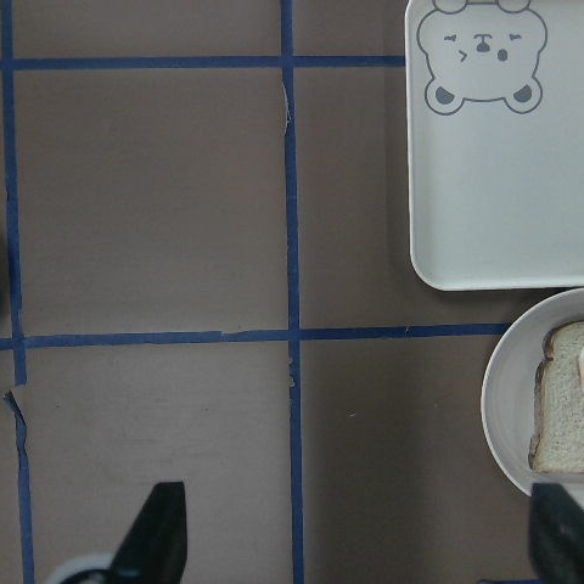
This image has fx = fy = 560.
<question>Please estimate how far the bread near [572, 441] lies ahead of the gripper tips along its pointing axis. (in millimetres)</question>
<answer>About 323 mm along the axis.</answer>
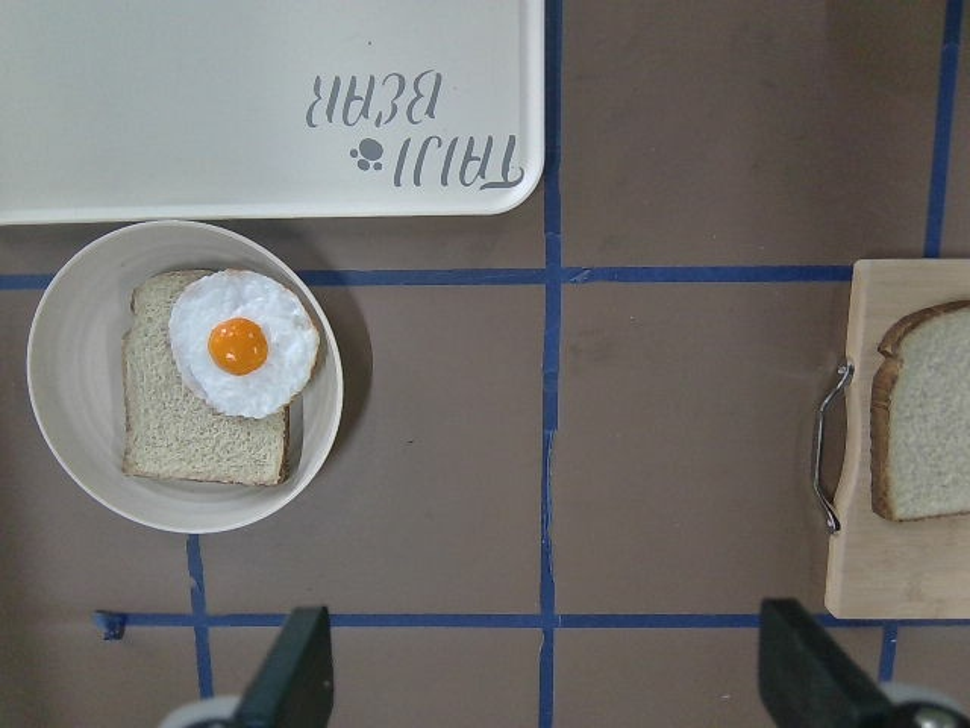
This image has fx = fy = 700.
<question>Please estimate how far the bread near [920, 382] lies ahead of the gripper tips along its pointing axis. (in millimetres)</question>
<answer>About 272 mm along the axis.</answer>
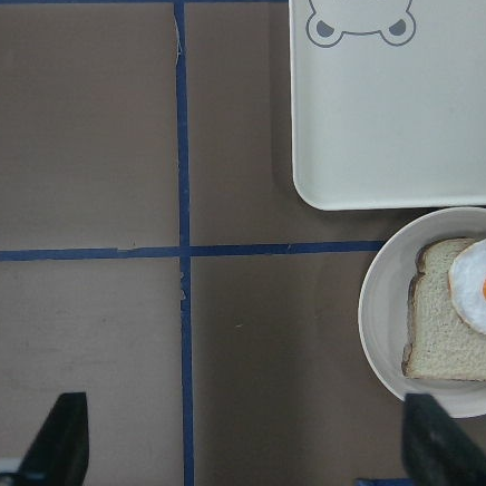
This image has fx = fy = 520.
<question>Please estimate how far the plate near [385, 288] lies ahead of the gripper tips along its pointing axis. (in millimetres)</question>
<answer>About 336 mm along the axis.</answer>
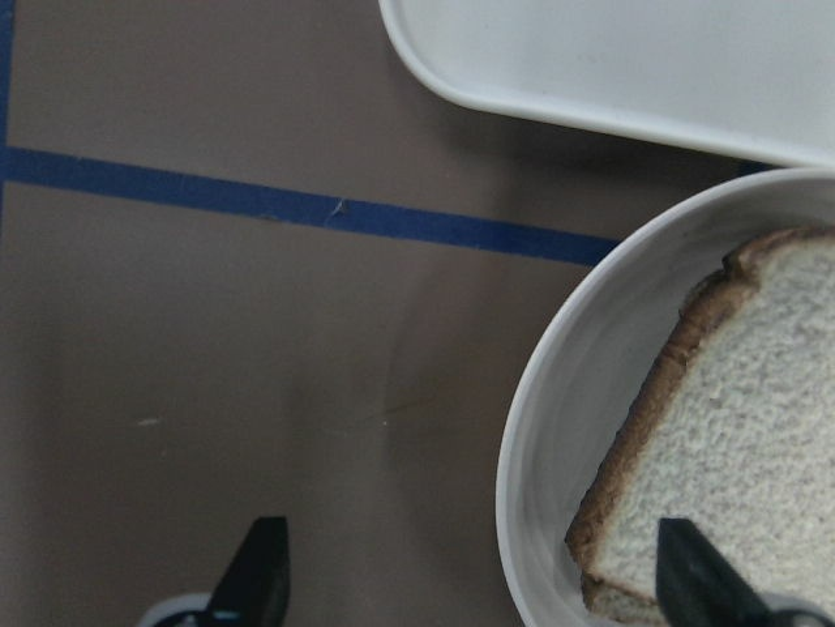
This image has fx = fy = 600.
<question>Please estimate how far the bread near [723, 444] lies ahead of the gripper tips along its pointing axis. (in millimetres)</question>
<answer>About 33 mm along the axis.</answer>
